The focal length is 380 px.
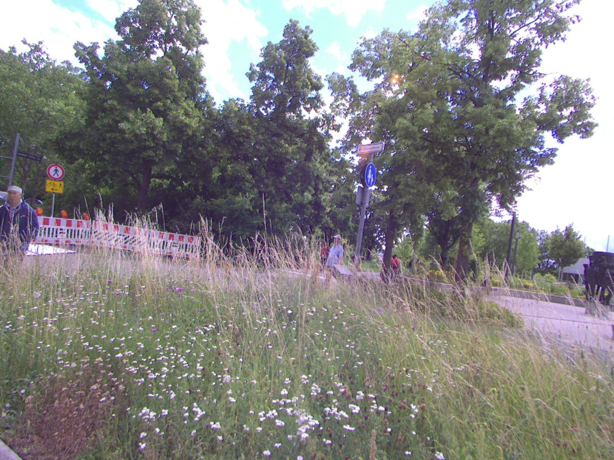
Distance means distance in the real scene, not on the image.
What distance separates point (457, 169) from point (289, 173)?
11.5 metres

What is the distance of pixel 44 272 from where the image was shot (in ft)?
15.4

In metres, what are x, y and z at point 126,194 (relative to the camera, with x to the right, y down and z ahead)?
(-9.88, -1.87, 20.85)

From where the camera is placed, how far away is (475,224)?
11.9 meters

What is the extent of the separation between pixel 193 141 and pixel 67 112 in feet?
22.3

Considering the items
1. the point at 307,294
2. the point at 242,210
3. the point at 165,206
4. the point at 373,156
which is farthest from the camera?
the point at 165,206

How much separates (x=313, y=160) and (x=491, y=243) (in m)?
67.2

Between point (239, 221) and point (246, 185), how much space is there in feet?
6.23

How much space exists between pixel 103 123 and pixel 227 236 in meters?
6.75

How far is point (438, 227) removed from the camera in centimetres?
2778

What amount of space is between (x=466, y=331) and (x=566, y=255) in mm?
31080

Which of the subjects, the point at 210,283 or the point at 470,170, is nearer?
the point at 210,283

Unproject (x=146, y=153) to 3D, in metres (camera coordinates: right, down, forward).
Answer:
(-6.35, -2.90, 15.07)

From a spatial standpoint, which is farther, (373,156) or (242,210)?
(242,210)

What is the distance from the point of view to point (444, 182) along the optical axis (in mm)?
15069

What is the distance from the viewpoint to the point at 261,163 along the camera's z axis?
61.8 feet

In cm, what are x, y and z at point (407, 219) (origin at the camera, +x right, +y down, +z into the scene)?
(446, -43, 1674)

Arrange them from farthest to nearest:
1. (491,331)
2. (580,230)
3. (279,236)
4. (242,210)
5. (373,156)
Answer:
(580,230)
(279,236)
(242,210)
(373,156)
(491,331)

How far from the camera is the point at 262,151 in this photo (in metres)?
20.3

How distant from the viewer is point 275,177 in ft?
61.0

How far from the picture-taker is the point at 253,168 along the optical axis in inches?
746

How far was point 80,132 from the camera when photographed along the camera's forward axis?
1611cm

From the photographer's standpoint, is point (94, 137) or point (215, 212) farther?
point (94, 137)
